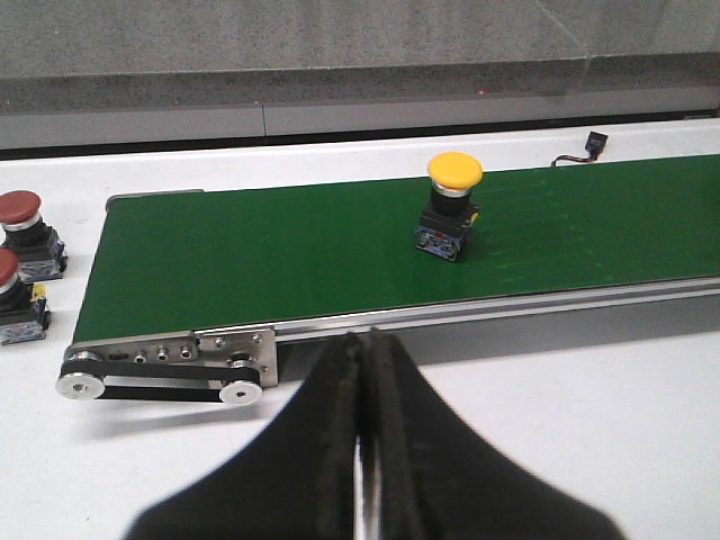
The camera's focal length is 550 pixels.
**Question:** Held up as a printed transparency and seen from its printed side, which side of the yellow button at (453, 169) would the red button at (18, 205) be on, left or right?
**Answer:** left

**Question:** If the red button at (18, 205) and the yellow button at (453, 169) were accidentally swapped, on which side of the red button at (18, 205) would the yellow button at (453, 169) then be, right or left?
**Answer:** left

